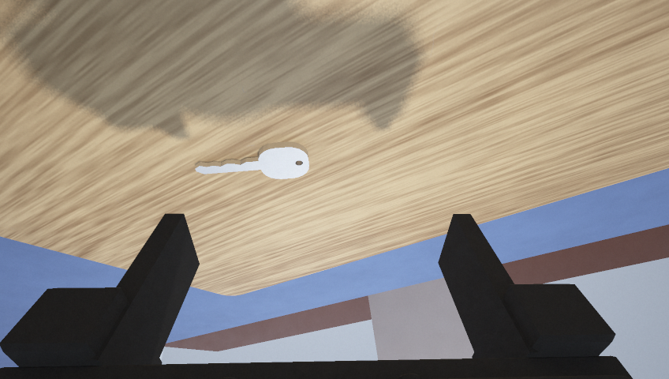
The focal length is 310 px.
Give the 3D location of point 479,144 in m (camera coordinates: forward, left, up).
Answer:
(0.173, -0.081, 0.025)

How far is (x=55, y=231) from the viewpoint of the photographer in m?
0.203

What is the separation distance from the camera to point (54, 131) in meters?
0.136

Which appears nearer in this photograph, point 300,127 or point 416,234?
point 300,127

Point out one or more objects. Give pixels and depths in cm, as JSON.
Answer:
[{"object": "key", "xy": [267, 161], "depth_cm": 16.1}]

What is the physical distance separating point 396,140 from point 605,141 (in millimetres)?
128

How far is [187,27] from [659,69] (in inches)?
7.93

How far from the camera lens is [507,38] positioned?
121 mm

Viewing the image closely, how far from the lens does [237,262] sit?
27.4cm

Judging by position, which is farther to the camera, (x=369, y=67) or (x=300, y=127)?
(x=300, y=127)

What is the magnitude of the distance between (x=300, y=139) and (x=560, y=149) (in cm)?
15.4

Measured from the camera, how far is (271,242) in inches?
9.74

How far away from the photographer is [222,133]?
0.147m

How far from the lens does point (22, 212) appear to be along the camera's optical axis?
0.597ft

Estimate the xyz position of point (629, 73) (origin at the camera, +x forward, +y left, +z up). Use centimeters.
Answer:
(14.2, -13.5, 5.3)

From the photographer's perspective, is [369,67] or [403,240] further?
[403,240]

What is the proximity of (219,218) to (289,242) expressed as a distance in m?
0.063

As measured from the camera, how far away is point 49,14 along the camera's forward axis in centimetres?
9.8
